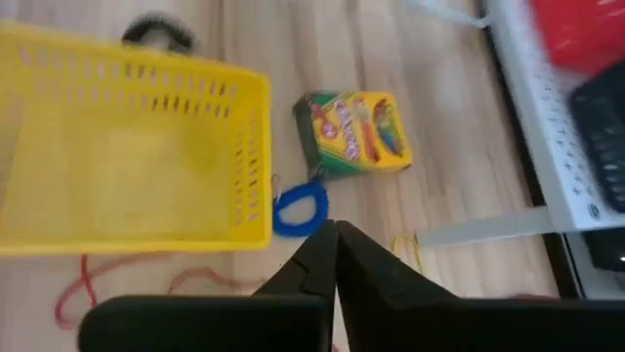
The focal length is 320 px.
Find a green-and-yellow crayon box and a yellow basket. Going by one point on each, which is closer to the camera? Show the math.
Green-and-yellow crayon box: at (354, 143), depth ~ 26.9 cm
Yellow basket: at (135, 138), depth ~ 22.0 cm
Compare the depths: 22.0 < 26.9
Answer: yellow basket
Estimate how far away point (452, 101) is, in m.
0.391
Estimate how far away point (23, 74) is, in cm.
19.1
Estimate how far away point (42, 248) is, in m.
0.144
